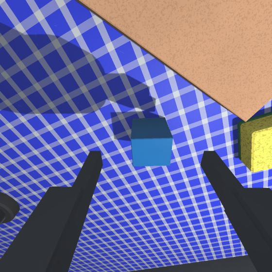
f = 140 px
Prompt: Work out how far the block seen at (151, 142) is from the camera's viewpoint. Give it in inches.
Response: Somewhere near 5.9in.

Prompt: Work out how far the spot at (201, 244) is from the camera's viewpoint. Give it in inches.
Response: Somewhere near 14.9in.

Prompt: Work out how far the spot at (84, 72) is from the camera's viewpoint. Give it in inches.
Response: Somewhere near 6.6in.

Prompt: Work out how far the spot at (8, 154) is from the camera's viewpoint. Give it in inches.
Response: Somewhere near 9.2in.

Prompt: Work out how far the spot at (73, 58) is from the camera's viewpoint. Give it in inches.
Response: Somewhere near 6.3in.

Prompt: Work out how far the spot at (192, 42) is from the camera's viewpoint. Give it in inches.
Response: Somewhere near 4.2in.

